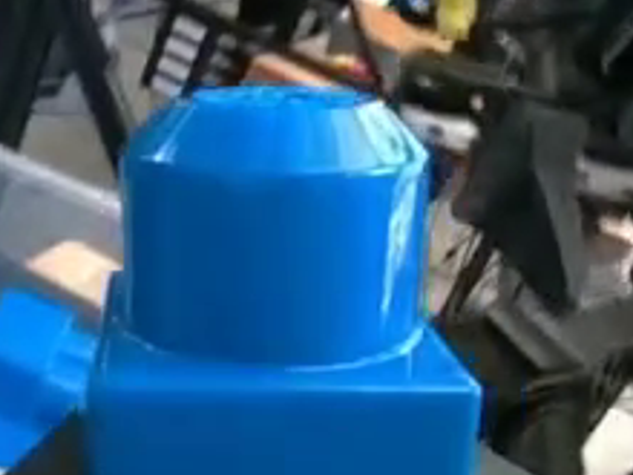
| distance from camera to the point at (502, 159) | 37.0 centimetres |
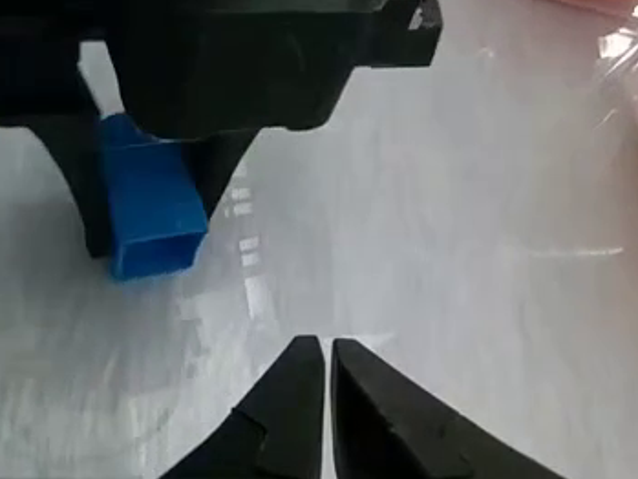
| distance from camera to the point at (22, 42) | 14.2 centimetres |
